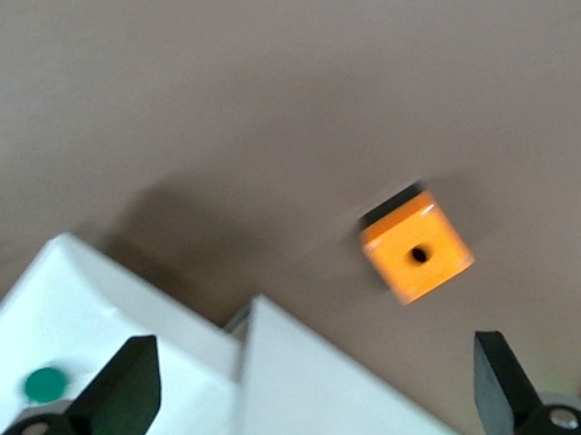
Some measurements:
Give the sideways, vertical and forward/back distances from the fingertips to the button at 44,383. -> 260mm left, 185mm down and 292mm forward in the gripper frame.
